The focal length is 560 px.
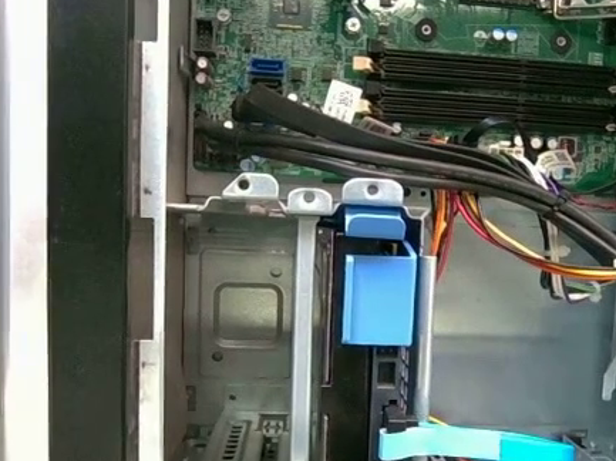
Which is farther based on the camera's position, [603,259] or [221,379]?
[221,379]

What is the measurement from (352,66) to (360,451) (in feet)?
0.662

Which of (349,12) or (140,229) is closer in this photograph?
(140,229)

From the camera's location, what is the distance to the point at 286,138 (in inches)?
9.42

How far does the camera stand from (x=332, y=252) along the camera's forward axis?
16.5 cm

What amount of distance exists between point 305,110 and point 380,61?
0.264 feet

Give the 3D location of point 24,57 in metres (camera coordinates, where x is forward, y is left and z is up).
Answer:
(0.315, 0.148, 0.090)

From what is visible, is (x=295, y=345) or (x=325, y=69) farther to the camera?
(x=325, y=69)

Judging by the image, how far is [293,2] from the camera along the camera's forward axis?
298 mm

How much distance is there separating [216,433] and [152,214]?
0.174 m

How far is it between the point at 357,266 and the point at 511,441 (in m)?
0.068

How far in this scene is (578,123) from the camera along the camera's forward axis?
298mm

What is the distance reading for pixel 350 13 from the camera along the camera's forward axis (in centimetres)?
29.9

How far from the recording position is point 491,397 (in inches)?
12.71

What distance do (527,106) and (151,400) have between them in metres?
0.244

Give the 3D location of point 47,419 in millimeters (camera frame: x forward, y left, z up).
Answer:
(145, 66, -48)

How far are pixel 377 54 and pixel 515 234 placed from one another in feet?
0.423

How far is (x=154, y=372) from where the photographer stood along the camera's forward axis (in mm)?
151

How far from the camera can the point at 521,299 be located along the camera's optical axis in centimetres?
32.3

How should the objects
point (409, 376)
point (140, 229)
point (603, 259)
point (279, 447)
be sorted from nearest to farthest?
point (140, 229), point (409, 376), point (603, 259), point (279, 447)

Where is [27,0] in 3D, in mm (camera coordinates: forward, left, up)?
(314, 146, 120)

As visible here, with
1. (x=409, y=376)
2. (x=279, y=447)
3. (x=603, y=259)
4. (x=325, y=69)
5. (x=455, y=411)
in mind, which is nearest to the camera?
(x=409, y=376)

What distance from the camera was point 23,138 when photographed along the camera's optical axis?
315 mm
